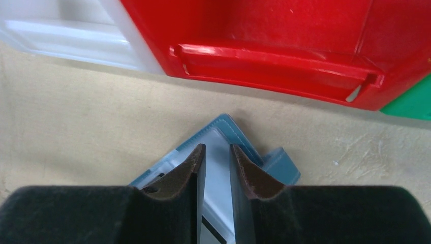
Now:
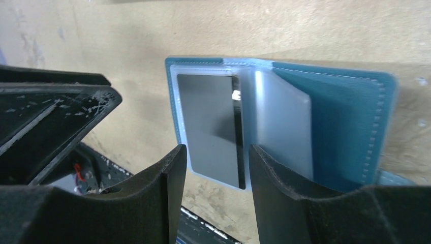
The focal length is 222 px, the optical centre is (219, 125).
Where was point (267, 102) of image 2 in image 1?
hidden
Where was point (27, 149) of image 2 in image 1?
out of view
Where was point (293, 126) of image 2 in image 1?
hidden
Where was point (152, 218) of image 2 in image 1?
on the gripper
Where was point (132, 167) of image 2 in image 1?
hidden
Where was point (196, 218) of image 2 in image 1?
out of view
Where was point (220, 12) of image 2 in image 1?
[198, 99]
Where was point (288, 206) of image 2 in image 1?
on the gripper
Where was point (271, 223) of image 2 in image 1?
on the gripper
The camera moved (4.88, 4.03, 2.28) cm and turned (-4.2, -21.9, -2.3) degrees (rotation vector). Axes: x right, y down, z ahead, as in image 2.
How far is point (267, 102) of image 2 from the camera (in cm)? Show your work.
Match in image 1: hidden, so can't triangulate
Depth ≈ 13.5 cm
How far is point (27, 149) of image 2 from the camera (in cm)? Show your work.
Match in image 1: out of view, so can't triangulate
Depth ≈ 12.4 cm
